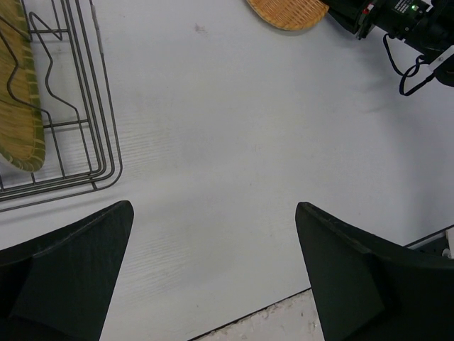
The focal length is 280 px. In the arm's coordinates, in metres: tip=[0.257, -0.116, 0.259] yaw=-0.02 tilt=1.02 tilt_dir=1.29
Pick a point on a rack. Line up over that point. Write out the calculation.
Rack: at (82, 163)
Going straight down, the gripper lands at: (149, 201)
Error right in the picture ≈ -0.084 m
Error up in the picture ≈ 0.047 m
Picture right, in the arm's axes = (cos(yaw), sin(yaw)) = (cos(-0.02), sin(-0.02)) = (1.000, -0.020)
Picture up, in the arm's axes = (-sin(yaw), cos(yaw)) = (0.020, 1.000)
Move = error right · picture right + error up · picture up = -0.084 · (1.000, -0.020) + 0.047 · (0.020, 1.000) = (-0.083, 0.049) m
Goal = tip + move = (0.257, -0.116) + (-0.083, 0.049) = (0.174, -0.067) m
Distance to move = √((-0.083)² + 0.049²) = 0.096 m
Lined up already (within 0.02 m)? 0.096 ≥ 0.02, so no
